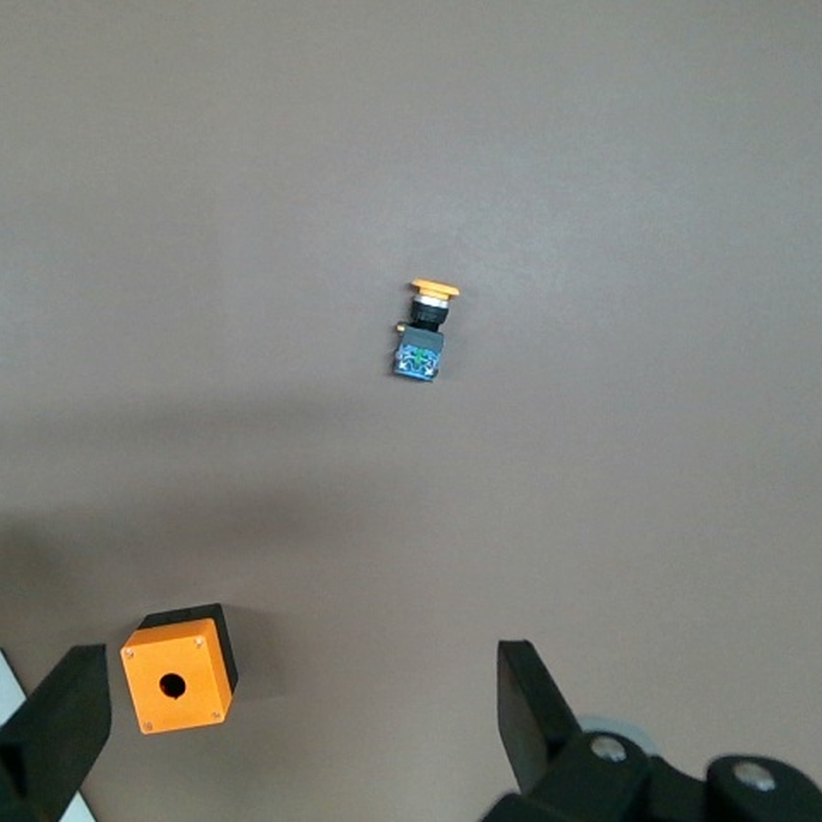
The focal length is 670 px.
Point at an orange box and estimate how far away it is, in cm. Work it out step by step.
Location: (177, 658)
Opposite edges: (167, 612), (193, 726)
Size in pixels = √((193 - 167)² + (726 - 612)²) = 117 px
True size ≈ 9.7 cm
Depth = focal length · true size / size in pixels = 670 · 9.7 / 117 = 55.5 cm
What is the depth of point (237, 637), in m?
0.60
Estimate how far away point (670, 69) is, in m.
0.51
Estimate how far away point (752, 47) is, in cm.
50.6
